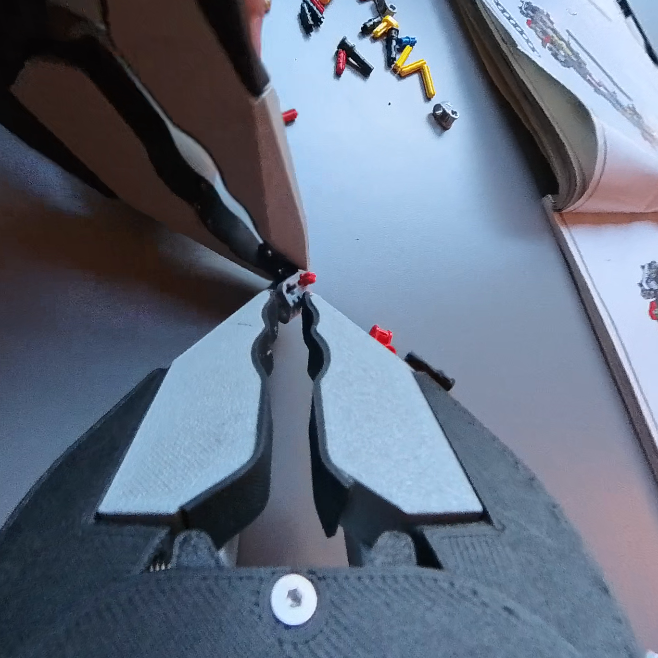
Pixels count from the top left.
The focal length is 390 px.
In this image, which is closer: pixel (201, 223) or pixel (486, 341)?
Pixel (201, 223).
For this image, determine the depth of pixel (621, 49).
Approximately 13.9 inches.
When you look at this photo, can you tell me which of the two, pixel (166, 431) or pixel (309, 314), is positioned farther away from the camera that took it?
Pixel (309, 314).
